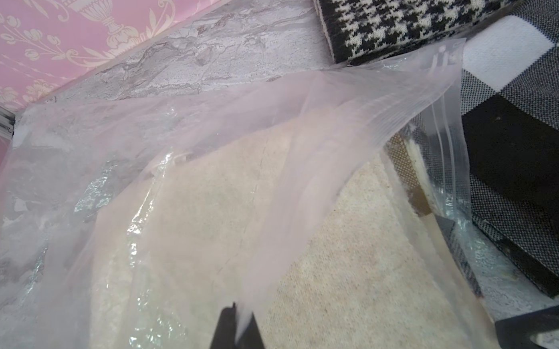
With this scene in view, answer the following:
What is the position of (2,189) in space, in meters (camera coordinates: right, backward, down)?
(-0.492, -0.408, 0.026)

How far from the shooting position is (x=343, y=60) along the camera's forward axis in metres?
0.348

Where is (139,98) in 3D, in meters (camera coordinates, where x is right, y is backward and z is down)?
(-0.240, -0.424, -0.122)

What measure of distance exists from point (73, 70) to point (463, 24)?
641 millimetres

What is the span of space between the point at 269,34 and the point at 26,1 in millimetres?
393

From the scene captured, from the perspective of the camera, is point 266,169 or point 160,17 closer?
point 266,169

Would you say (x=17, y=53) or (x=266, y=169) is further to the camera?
(x=17, y=53)

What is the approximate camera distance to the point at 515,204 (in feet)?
0.885

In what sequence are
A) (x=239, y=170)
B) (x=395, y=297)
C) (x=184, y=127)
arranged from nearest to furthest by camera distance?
(x=395, y=297) < (x=239, y=170) < (x=184, y=127)

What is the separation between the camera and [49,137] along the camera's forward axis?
16.97 inches

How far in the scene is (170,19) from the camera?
48.0cm

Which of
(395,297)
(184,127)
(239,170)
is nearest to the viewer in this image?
(395,297)

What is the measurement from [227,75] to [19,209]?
0.404m

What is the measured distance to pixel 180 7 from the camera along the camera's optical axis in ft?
1.549

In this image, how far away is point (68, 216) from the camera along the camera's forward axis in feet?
1.207

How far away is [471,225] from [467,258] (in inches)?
1.14

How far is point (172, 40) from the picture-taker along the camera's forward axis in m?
0.460

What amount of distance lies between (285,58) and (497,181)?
27.8cm

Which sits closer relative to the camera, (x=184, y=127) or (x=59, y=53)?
(x=184, y=127)

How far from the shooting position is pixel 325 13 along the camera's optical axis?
1.175 ft

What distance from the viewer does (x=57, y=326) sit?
312 millimetres

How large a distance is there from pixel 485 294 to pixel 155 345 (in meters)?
0.282

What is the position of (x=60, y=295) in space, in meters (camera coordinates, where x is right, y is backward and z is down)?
(-0.296, -0.326, 0.154)
